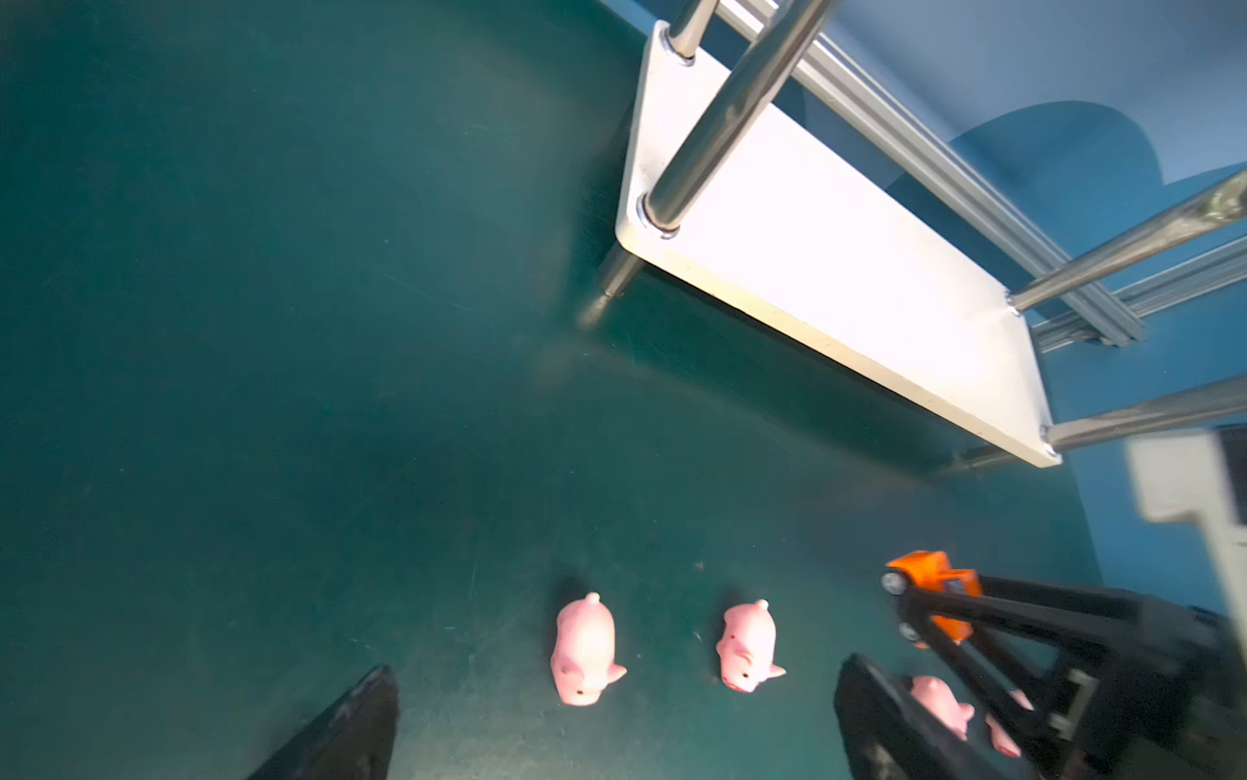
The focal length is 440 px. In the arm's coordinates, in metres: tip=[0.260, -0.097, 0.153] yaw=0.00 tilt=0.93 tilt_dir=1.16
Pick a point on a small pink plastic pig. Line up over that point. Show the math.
Small pink plastic pig: at (582, 662)
Going straight down, the gripper lands at: (472, 641)
Offset right in the picture ≈ 0.046 m
Offset up in the picture ≈ -0.009 m
Picture right, in the arm's axes = (cos(yaw), sin(yaw)) = (cos(0.00), sin(0.00)) = (1.000, 0.000)
Picture up, in the arm's axes = (-sin(yaw), cos(yaw)) = (0.000, 1.000)
Move = offset right × picture right + offset up × picture up = 0.046 × (1.000, 0.000) + (-0.009) × (0.000, 1.000) = (0.046, -0.009) m
Target = tip + move = (0.260, -0.097) + (0.046, -0.009) = (0.306, -0.106) m
Distance to move = √(0.046² + (-0.009)²) = 0.047 m
Lined up already (within 0.02 m)? 0.047 ≥ 0.02, so no
